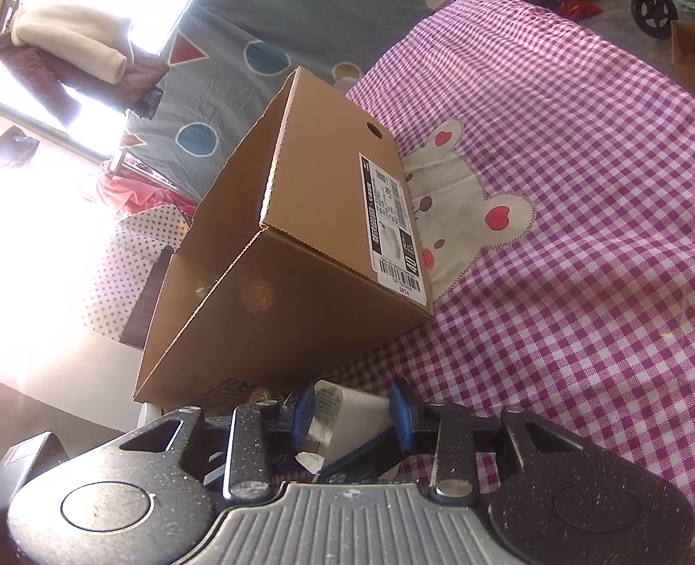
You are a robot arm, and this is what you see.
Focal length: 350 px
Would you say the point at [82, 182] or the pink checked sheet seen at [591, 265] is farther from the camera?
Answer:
The point at [82, 182] is further.
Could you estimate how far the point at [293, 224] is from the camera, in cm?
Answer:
I'd say 14.4 centimeters.
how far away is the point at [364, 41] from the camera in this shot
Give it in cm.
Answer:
About 118.1 centimeters.
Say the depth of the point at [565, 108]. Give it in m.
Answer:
It's about 0.167 meters away.
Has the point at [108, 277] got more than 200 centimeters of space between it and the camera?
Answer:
no
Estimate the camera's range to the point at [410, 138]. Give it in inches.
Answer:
The camera is 11.4 inches from the point at [410, 138].
